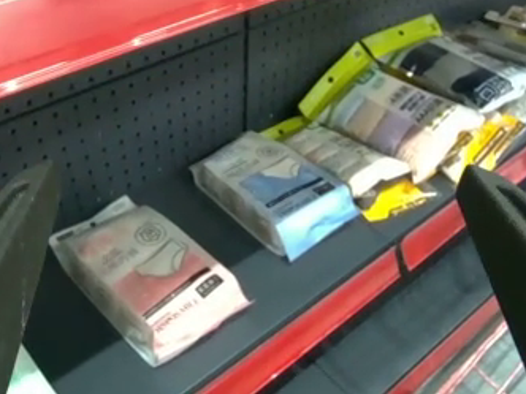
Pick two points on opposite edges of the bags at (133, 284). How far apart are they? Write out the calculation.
Actual size: about 12.0 cm
Endpoints: (102, 312), (190, 236)
Apparent size = sqrt((190 - 102)^2 + (312 - 236)^2) = 116 px
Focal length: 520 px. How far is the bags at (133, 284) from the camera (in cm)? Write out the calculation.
Depth = focal length * actual size / apparent size = 520 * 12.0 / 116 = 53.8 cm
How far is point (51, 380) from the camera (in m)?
0.485
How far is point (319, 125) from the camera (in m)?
0.753
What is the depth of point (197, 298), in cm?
51.0
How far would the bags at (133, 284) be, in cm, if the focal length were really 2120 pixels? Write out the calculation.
Depth = focal length * actual size / apparent size = 2120 * 12.0 / 116 = 219.3 cm
